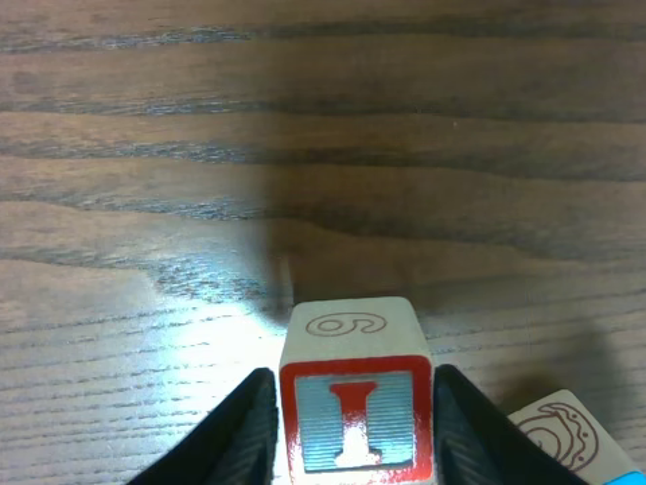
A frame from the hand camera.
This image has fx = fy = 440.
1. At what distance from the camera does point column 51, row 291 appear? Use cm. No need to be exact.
11 cm.
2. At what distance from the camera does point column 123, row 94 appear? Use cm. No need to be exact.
10 cm.
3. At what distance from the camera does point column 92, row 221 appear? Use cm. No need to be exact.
11 cm.
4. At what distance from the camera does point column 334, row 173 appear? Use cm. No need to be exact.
10 cm.
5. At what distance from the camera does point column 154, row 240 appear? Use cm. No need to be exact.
11 cm.
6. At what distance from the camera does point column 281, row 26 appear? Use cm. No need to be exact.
10 cm.
